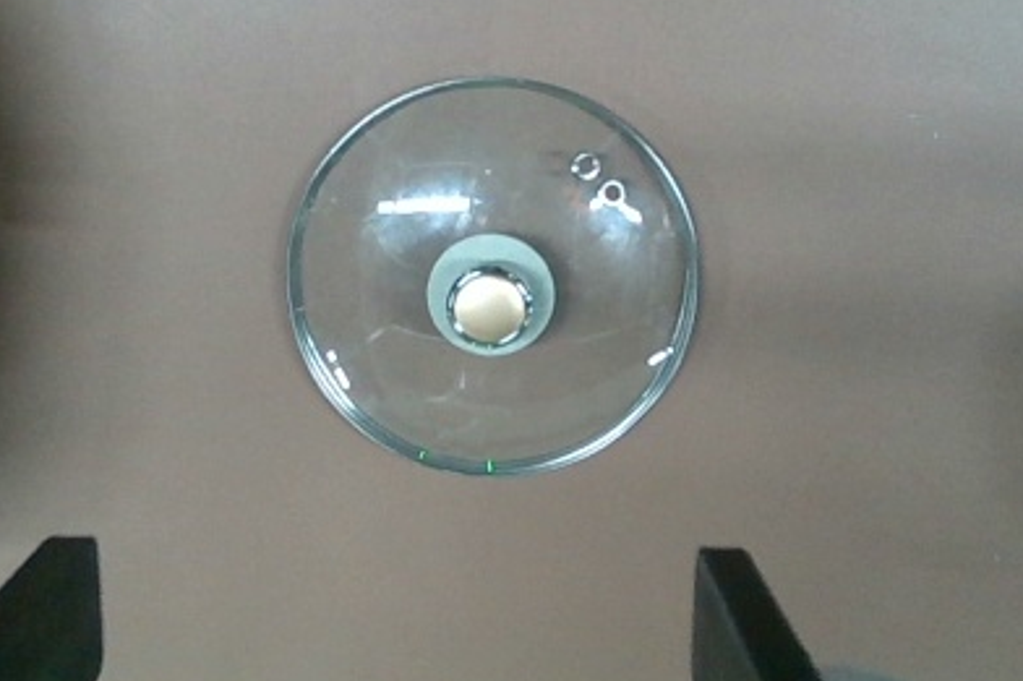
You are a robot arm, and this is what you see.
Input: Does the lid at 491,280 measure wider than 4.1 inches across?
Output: Yes
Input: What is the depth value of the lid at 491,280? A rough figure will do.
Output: Roughly 54 centimetres.
